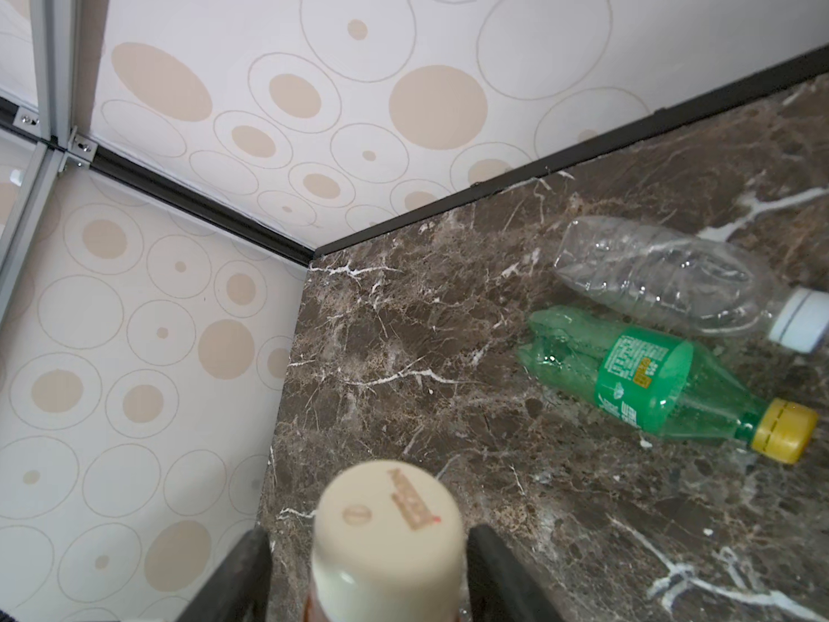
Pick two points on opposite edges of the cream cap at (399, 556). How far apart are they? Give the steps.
Actual size ≈ 3.0 cm
Edges: (312, 551), (463, 560)
Size in pixels = sqrt((463 - 312)^2 + (560 - 551)^2) = 151 px
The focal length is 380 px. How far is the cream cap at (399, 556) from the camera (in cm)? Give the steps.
Depth = focal length * actual size / size in pixels = 380 * 3.0 / 151 = 7.5 cm
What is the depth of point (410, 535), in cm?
7.5
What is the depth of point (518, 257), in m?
0.392
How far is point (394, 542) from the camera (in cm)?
7.4
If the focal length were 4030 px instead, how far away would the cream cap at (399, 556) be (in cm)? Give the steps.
Depth = focal length * actual size / size in pixels = 4030 * 3.0 / 151 = 80.1 cm
